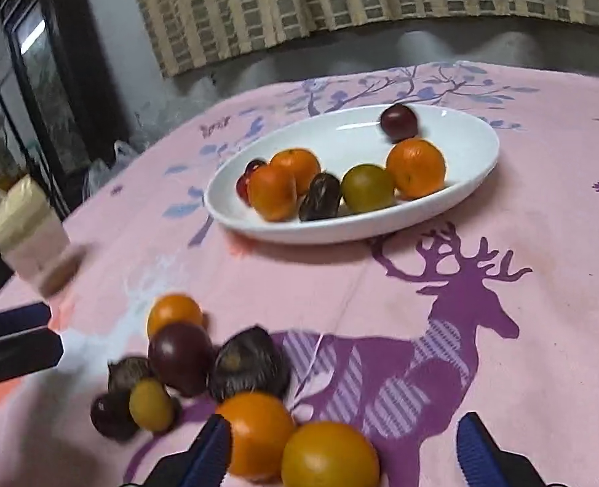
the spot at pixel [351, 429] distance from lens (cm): 12.3
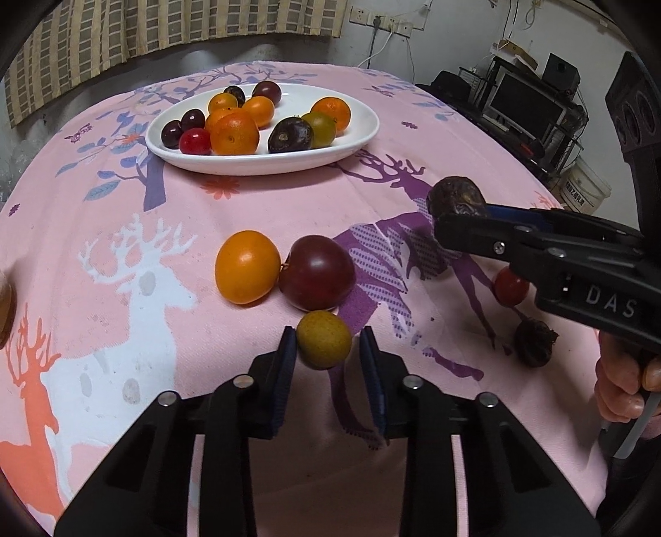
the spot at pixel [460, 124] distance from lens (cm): 36.5
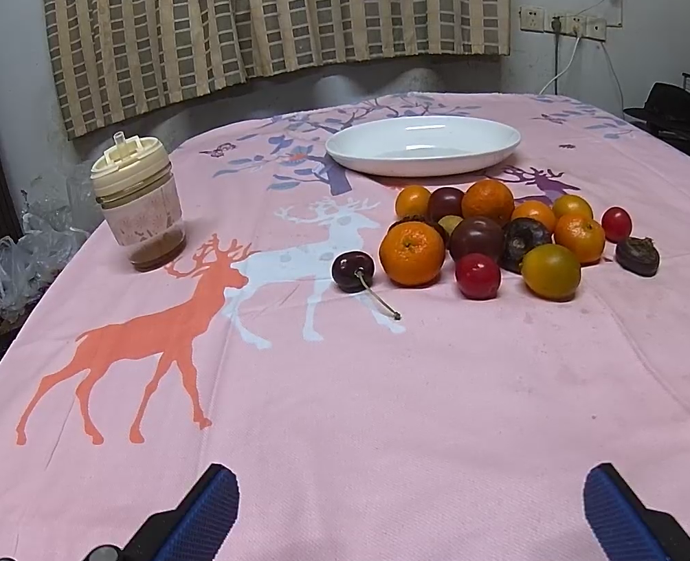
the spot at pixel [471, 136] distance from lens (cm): 57.4
